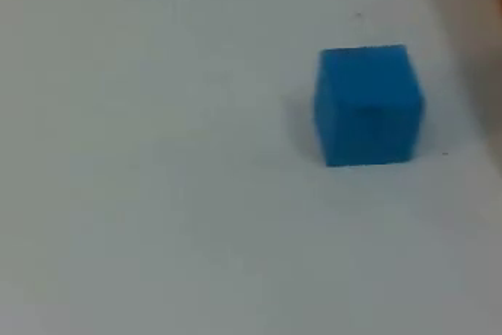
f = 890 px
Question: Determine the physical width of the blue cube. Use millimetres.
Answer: I'd say 66 millimetres.

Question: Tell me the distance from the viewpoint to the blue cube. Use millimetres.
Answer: 494 millimetres.

